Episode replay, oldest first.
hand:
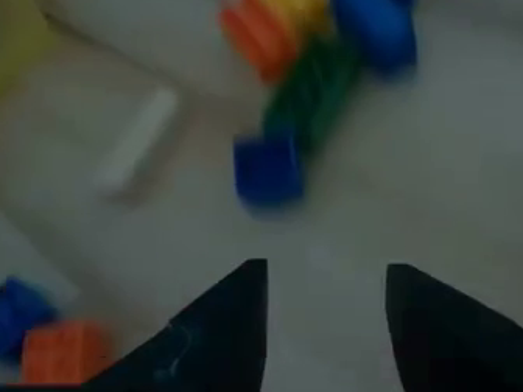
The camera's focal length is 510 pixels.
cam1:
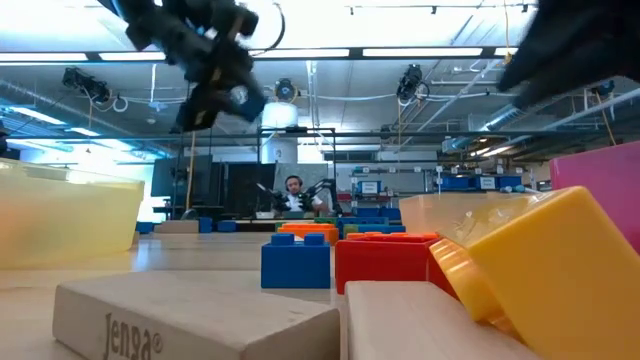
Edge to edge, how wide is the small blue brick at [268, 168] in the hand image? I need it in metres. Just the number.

0.034

